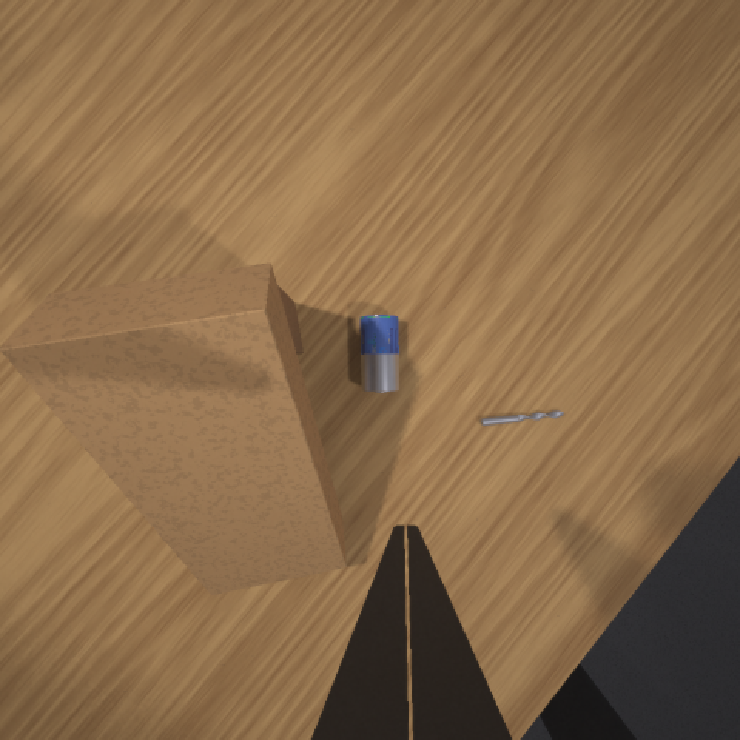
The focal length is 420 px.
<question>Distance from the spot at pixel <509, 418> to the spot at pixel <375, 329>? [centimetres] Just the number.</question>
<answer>12</answer>
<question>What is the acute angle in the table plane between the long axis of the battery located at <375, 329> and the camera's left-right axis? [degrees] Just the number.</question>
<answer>89</answer>
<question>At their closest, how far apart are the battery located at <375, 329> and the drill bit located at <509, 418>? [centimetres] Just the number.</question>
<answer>6</answer>
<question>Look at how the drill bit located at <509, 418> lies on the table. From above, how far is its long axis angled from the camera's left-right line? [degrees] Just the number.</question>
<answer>5</answer>
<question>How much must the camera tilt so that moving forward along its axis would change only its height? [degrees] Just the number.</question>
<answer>2</answer>
